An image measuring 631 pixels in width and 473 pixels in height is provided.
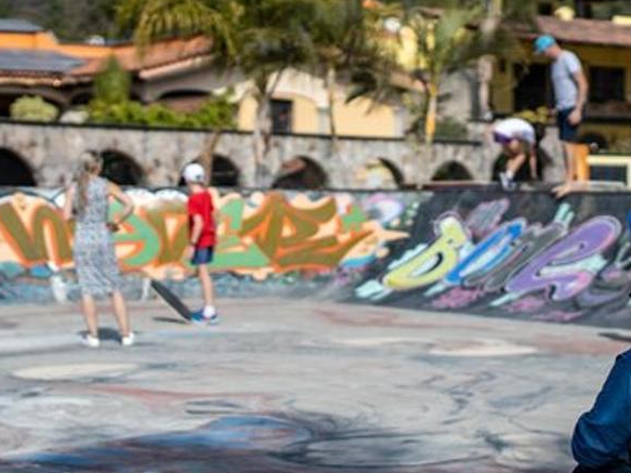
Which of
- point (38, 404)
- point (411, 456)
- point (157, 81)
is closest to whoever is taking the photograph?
point (411, 456)

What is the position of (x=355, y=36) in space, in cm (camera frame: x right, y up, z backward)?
(87, 434, -3451)

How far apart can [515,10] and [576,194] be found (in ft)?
87.2

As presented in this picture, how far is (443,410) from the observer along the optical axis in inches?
421

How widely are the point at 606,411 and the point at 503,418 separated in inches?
215

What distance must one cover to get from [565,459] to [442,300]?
11771 millimetres

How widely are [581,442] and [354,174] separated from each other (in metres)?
33.8

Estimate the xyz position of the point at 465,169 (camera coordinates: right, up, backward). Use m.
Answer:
(3.91, 1.74, -41.28)

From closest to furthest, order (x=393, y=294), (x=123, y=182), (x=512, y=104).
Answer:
(x=393, y=294), (x=123, y=182), (x=512, y=104)

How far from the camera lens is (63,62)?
48.5 meters

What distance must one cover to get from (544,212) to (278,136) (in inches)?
682

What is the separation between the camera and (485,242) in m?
21.0

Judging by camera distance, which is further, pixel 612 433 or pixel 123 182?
pixel 123 182

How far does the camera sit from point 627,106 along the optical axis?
5827 centimetres

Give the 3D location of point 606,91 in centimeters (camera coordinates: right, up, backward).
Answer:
(1074, 535, -5857)

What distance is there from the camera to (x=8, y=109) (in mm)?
48730

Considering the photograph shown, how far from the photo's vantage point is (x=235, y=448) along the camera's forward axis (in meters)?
9.03

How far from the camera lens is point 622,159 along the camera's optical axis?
4752cm

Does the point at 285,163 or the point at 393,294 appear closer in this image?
the point at 393,294

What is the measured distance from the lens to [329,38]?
33.7 m

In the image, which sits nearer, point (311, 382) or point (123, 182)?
point (311, 382)

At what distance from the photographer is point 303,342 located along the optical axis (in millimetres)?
15399

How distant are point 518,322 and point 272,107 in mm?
27125
